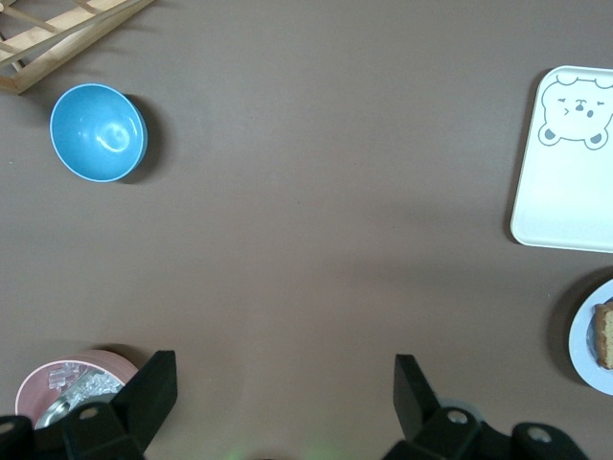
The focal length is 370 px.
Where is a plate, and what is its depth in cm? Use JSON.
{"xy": [565, 189], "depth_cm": 57.1}
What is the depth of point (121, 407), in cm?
11.4
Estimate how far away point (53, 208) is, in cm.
60.0
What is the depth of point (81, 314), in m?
0.636
